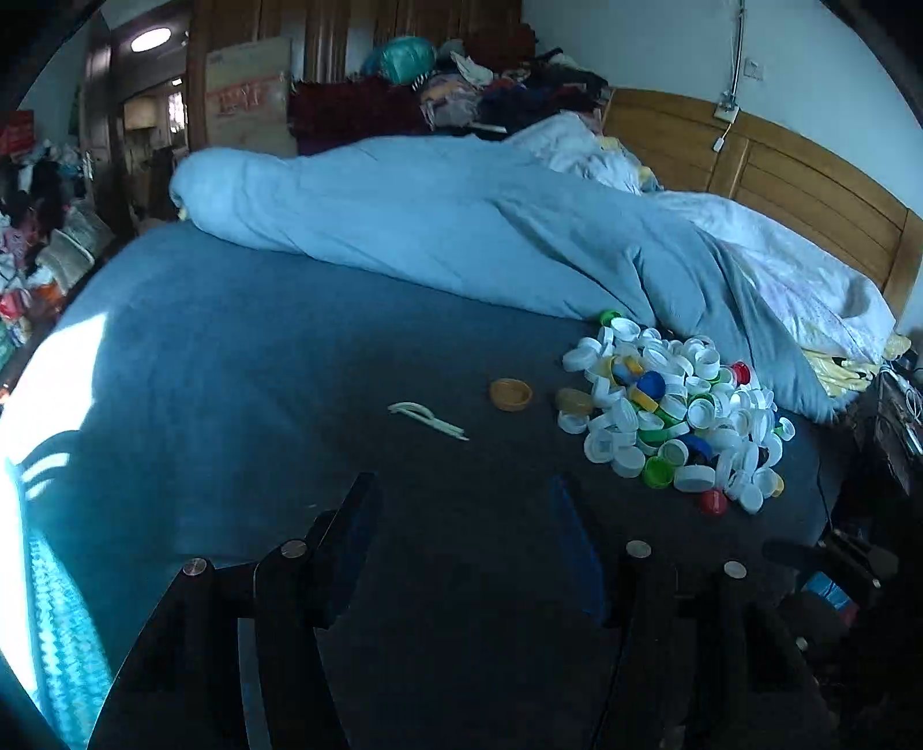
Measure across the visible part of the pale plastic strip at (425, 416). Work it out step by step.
Real size ≈ 6.9 cm
Opposite edges: (393, 404), (464, 432)
Apparent size = √((464 − 393)² + (432 − 404)²) = 76 px
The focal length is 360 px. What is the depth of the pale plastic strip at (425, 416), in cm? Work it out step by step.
Depth = focal length × real size / apparent size = 360 × 6.9 / 76 = 32.7 cm
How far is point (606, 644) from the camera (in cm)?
17.6
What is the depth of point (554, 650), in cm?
17.5
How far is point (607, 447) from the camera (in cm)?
28.9
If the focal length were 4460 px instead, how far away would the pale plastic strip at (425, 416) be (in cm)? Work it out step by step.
Depth = focal length × real size / apparent size = 4460 × 6.9 / 76 = 404.9 cm
